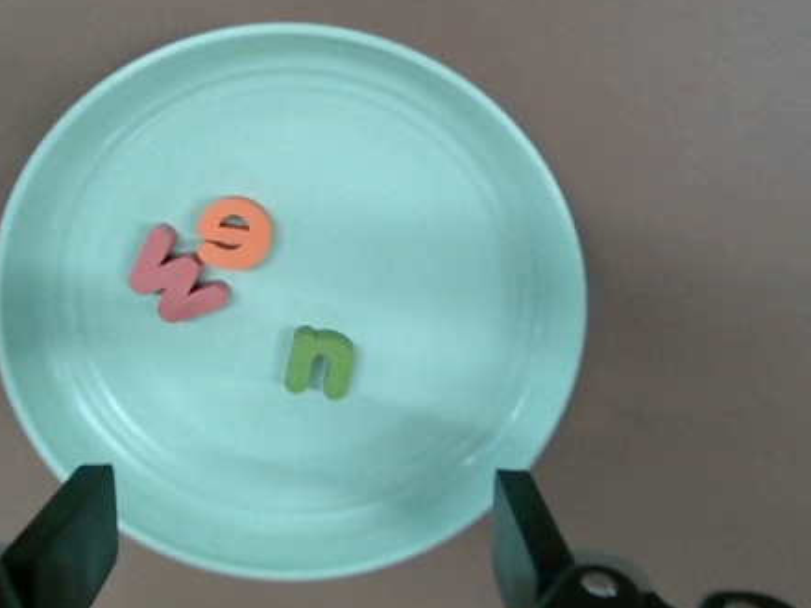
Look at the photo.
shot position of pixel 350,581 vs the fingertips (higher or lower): Lower.
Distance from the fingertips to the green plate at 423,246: 110 mm.
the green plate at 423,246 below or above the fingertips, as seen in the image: Above.
